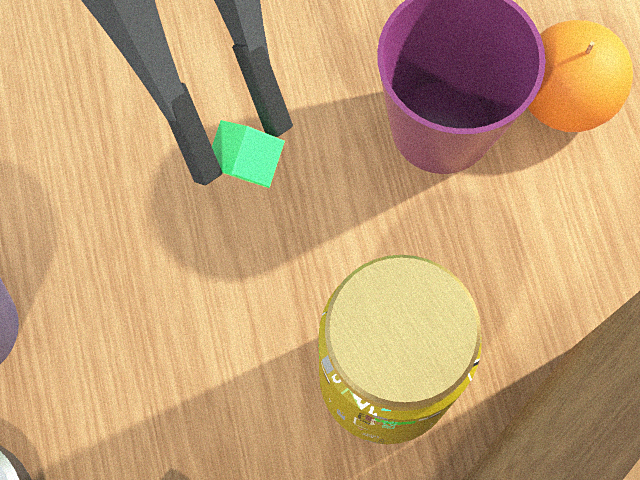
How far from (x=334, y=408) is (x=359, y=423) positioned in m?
0.025

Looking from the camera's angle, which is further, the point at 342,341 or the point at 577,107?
the point at 577,107

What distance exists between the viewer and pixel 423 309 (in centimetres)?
45.0

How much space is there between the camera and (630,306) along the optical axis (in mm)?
431

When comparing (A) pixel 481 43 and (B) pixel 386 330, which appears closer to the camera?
(B) pixel 386 330

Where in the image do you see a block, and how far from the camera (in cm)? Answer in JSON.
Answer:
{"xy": [247, 153], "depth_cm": 38.6}

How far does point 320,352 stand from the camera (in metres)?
0.465

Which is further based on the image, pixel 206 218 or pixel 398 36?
pixel 206 218

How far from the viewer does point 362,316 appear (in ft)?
1.475

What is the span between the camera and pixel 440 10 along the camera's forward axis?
55.7cm

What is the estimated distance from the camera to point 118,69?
2.060 ft

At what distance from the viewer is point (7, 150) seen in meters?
0.612

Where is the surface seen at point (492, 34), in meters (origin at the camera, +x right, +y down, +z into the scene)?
(0.095, -0.113, 0.565)

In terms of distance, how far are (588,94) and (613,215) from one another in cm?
7.8

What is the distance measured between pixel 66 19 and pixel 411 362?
33.6 centimetres

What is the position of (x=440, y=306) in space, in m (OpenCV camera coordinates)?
(0.053, 0.029, 0.451)

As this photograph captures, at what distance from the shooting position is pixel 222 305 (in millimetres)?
584

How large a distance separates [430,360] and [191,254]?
0.198 metres
